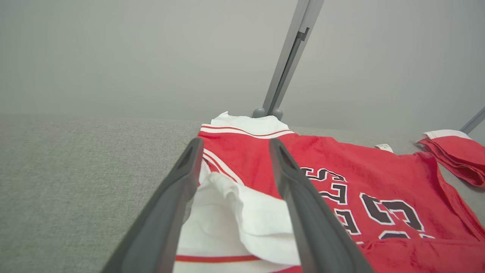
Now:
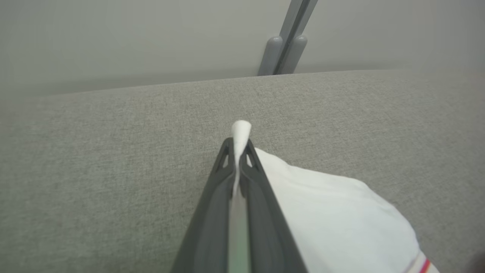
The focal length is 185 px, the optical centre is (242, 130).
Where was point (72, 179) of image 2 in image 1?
[130, 150]
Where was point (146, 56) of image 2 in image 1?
[165, 112]
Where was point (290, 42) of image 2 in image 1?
[271, 112]
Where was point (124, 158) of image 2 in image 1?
[158, 145]
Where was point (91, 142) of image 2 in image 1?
[141, 137]
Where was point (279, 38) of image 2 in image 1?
[262, 109]
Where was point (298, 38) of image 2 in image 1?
[276, 110]
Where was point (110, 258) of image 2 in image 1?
[146, 182]
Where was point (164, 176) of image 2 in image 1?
[178, 155]
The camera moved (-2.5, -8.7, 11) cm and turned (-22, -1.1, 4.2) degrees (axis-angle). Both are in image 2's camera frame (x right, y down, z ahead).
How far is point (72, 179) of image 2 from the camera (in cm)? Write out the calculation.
Match in image 1: (130, 150)
Lens distortion: too large to triangulate
Estimated depth ≈ 12.0 cm
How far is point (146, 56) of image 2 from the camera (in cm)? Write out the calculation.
Match in image 1: (165, 112)
Lens distortion: small
Corrected for the turn = (165, 112) rotated by (22, 1.1, -4.2) degrees = (157, 41)
Shift in y = 41 - 56 = -15 px
Pixels from centre = 41 - 130 = -89 px
Depth = (focal length × move down - pixels from centre × move ahead) / shift = (185 × (-8.7) - (-89) × 11) / (-15) = (-1609.5 - (-979)) / (-15) = -630.5 / (-15) = 42.0 cm
